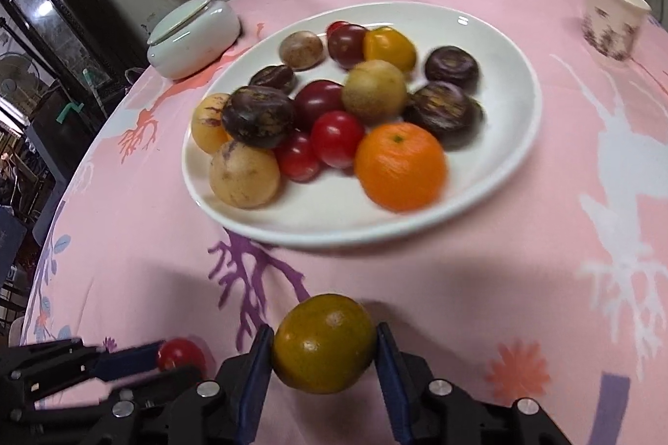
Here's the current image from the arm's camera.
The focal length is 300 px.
How wide is the yellow-green fruit at (325, 341) where the fingers would close on it in centimetres? Leave out the unit.

3.7

What depth does the camera see the red fruit at (336, 135) at in centimetres? Leave out the unit.

14.3

Given the white ceramic jar at (200, 29) and the white oval plate at (328, 210), return the one farther from the camera.

white ceramic jar

